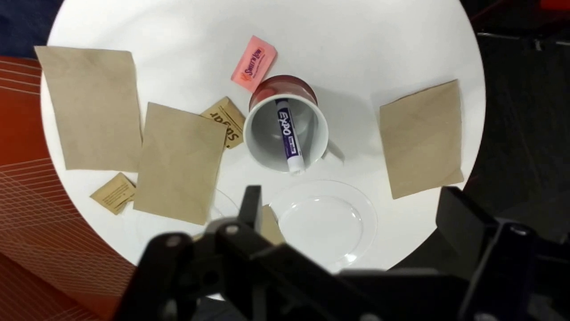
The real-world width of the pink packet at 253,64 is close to 0.035 m.
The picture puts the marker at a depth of 0.373 m.
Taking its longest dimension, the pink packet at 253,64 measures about 0.061 m.
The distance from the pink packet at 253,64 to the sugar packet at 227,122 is 0.085 m.
